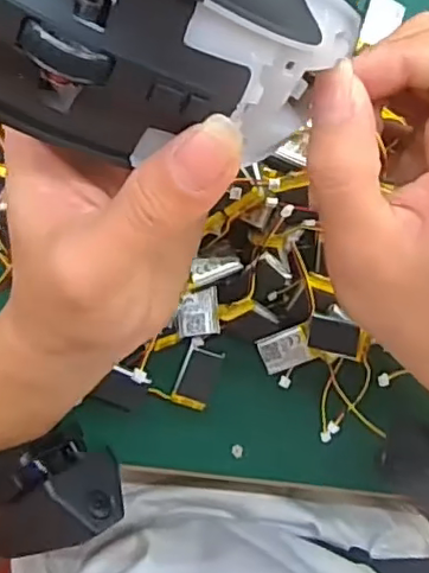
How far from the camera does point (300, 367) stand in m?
0.367

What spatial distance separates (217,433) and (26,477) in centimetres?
11.5

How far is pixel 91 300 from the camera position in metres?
0.195

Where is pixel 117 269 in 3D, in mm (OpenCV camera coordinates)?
(-26, -5, 189)

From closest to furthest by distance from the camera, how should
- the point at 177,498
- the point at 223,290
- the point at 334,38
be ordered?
1. the point at 334,38
2. the point at 223,290
3. the point at 177,498

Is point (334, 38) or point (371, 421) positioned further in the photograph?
point (371, 421)

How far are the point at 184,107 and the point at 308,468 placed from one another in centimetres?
26.4

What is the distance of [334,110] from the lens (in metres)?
0.194

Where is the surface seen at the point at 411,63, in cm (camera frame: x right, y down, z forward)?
(5.9, -6.7, 19.1)

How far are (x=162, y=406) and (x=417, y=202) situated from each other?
0.669 ft

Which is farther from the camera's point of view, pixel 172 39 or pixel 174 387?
pixel 174 387

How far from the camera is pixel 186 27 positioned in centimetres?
15.6

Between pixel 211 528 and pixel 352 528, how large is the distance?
10.7 centimetres

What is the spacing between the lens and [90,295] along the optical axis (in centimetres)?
19.2

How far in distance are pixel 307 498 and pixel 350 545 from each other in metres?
0.043

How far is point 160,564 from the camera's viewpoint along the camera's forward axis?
0.427 metres

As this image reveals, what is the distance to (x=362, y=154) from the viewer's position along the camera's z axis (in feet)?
0.642

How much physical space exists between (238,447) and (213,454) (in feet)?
0.046

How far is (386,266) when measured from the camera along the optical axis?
8.09 inches

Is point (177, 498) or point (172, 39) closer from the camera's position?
point (172, 39)

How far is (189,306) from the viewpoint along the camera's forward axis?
34.6 centimetres

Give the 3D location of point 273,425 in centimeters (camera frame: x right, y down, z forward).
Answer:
(3.3, 7.4, 37.3)

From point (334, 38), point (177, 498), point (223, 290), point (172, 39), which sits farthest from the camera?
point (177, 498)
